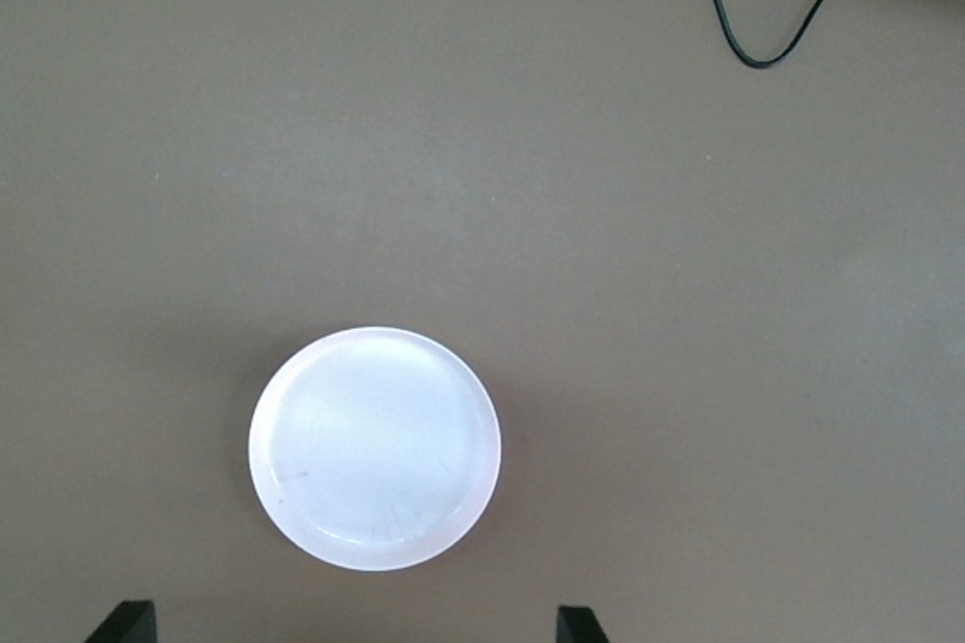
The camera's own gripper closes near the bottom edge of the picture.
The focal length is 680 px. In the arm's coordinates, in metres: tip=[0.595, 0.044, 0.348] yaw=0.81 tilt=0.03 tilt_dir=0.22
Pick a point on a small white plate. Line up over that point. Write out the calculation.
Small white plate: at (373, 429)
Going straight down, the gripper lands at: (376, 394)
Offset right in the picture ~ -0.003 m
Offset up in the picture ~ -0.027 m
Picture right, in the arm's axes = (cos(yaw), sin(yaw)) = (cos(0.81), sin(0.81)) = (0.689, 0.724)
Picture up, in the arm's axes = (-sin(yaw), cos(yaw)) = (-0.724, 0.689)
Move = offset right * picture right + offset up * picture up = -0.003 * (0.689, 0.724) + (-0.027) * (-0.724, 0.689) = (0.017, -0.021) m
Goal = tip + move = (0.595, 0.044) + (0.017, -0.021) = (0.612, 0.023) m
Length of the move = sqrt(0.017**2 + (-0.021)**2) = 0.027 m
Already lined up (within 0.02 m)? 0.027 >= 0.02, so no
